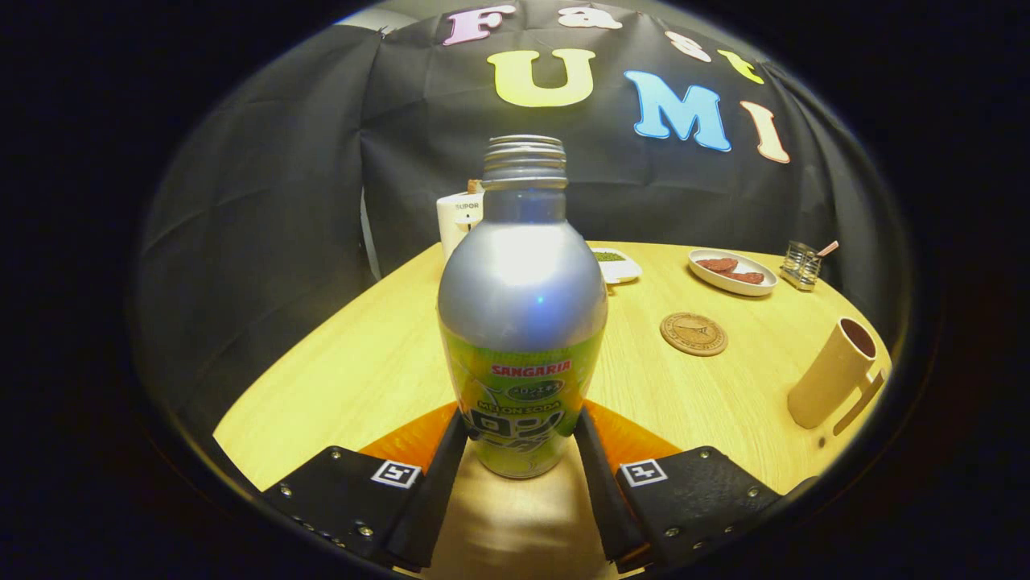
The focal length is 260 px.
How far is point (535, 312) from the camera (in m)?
0.075
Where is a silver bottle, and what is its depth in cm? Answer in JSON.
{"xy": [521, 305], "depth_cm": 7.5}
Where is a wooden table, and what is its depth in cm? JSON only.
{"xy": [362, 362], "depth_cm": 26.1}
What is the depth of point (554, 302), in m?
0.076
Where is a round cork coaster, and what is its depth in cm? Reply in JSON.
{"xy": [694, 333], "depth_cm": 27.9}
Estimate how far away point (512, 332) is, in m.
0.076
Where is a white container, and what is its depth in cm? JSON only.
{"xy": [460, 221], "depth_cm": 36.8}
